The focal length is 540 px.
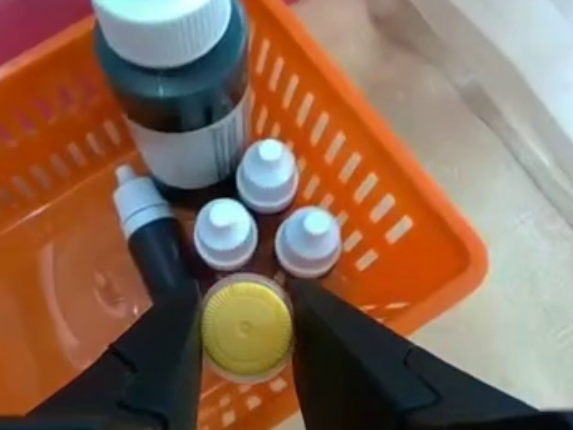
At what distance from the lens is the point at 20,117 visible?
14.6 centimetres

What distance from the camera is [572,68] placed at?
21.1 cm

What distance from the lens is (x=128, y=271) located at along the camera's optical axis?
0.175m

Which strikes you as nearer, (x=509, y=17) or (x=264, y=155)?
(x=264, y=155)

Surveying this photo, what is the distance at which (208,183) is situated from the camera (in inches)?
6.08

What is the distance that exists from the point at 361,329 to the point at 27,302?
0.130m

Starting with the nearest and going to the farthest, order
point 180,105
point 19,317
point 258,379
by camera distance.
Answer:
point 258,379
point 180,105
point 19,317

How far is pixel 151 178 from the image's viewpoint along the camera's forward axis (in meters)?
0.164

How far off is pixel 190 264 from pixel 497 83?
0.130 meters

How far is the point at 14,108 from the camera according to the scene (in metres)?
0.142

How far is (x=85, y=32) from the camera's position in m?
0.139

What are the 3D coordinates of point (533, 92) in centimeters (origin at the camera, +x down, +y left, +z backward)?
(-4.4, -8.7, -20.8)

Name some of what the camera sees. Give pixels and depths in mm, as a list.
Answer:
- small yellow-capped bottle (246, 327): 93 mm
- thin dark dropper (150, 228): 162 mm
- orange basket (374, 205): 147 mm
- white collar (168, 24): 96 mm

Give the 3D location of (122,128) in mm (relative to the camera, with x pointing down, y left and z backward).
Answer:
(-29, 55, -175)

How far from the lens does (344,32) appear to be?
0.212 m

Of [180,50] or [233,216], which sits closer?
[180,50]

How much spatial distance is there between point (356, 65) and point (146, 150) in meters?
0.099

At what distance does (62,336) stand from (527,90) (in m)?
0.183
